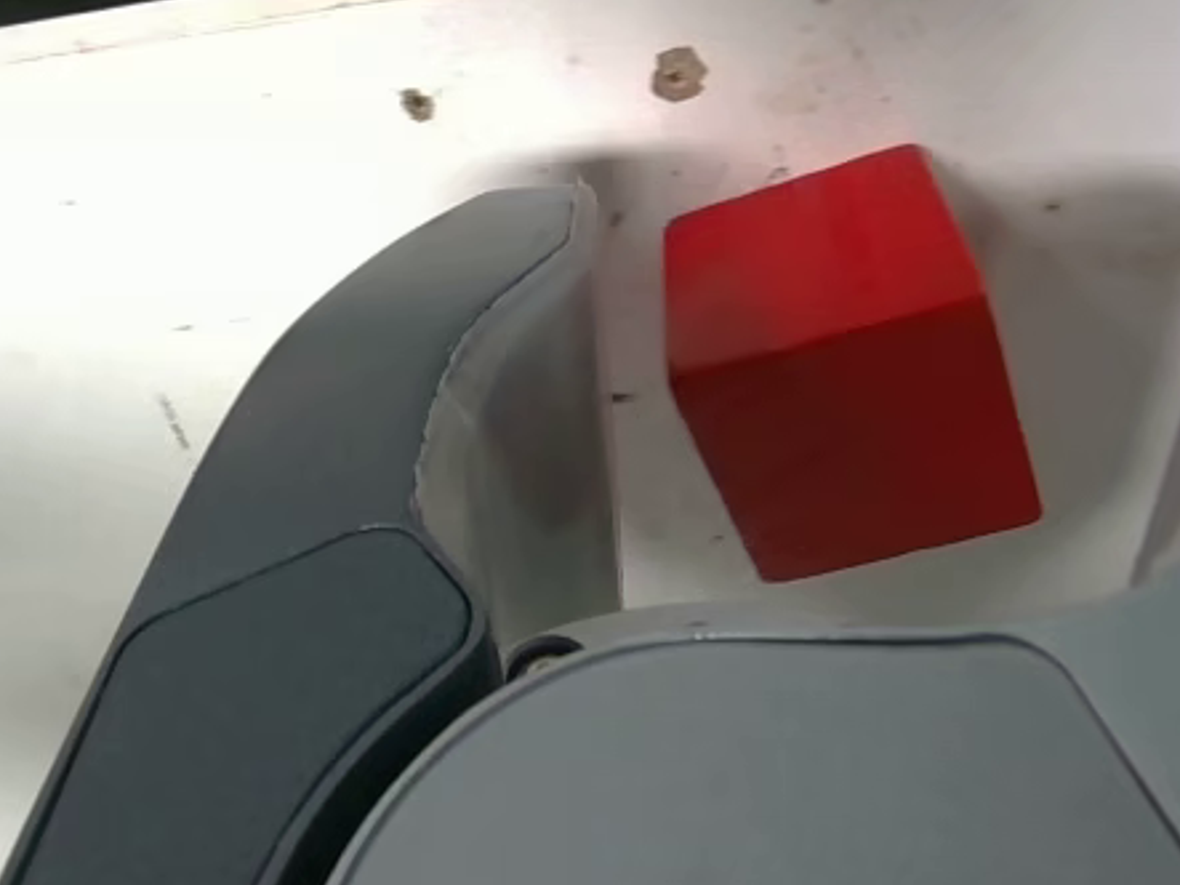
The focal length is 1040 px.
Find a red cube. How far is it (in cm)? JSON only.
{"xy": [837, 369], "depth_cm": 12.2}
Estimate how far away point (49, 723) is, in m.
0.25
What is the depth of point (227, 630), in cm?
7.0
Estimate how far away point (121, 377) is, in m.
0.19
